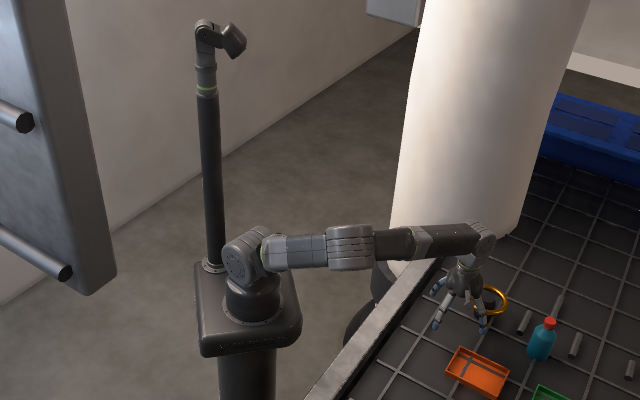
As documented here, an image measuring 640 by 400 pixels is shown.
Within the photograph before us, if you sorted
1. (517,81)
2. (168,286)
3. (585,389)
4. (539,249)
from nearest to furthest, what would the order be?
(585,389)
(517,81)
(539,249)
(168,286)

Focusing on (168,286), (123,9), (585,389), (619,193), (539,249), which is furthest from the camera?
(168,286)

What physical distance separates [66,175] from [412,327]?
970 mm

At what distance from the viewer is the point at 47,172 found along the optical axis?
1.413m

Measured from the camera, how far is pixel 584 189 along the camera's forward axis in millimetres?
2250

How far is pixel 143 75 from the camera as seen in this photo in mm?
2871

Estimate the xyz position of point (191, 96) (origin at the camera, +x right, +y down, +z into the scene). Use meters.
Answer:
(-0.682, -0.550, 3.226)

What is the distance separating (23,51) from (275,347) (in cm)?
91.0

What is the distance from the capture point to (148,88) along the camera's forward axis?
293.1 cm

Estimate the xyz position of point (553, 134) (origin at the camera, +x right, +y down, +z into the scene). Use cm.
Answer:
(89.7, -25.2, 233.5)

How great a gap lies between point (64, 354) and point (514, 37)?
2069mm

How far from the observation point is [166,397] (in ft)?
7.668

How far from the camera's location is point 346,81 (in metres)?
4.619

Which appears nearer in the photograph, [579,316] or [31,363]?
[579,316]

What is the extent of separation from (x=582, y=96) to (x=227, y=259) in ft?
13.060

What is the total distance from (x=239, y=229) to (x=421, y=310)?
5.292ft

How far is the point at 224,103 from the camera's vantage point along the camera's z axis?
3.500 m

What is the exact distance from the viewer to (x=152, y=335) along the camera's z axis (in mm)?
2573

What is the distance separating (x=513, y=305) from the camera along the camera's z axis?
5.754ft

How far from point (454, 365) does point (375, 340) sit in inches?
8.37

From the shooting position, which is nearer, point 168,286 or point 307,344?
point 307,344

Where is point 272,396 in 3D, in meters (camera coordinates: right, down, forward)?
(-0.141, 0.583, 1.802)

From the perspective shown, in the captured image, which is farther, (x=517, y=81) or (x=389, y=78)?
(x=389, y=78)
